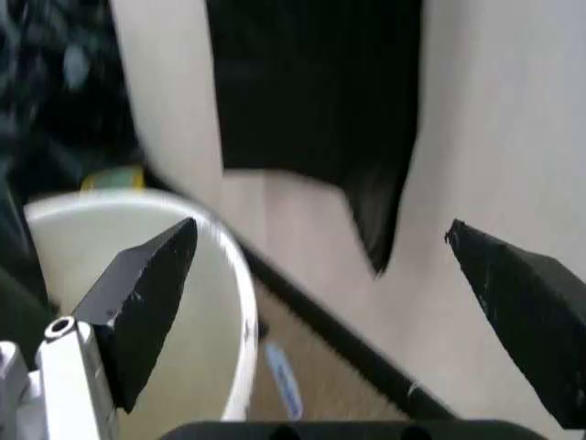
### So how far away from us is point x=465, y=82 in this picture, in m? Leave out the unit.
0.27

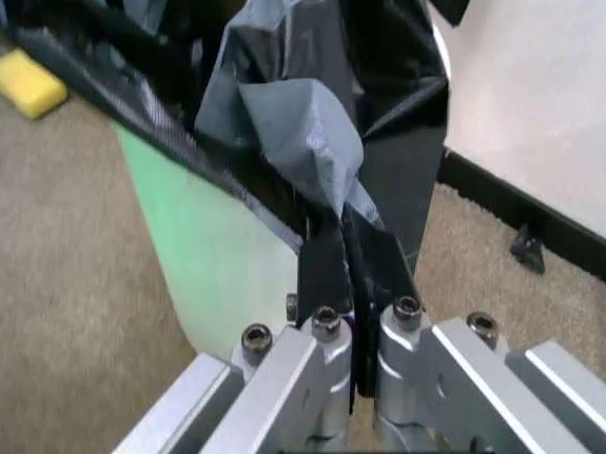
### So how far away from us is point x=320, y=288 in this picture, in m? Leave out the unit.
0.10

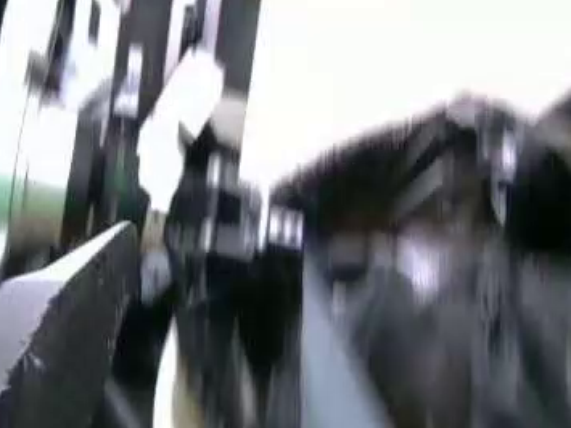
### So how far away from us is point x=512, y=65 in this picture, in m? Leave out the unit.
0.52

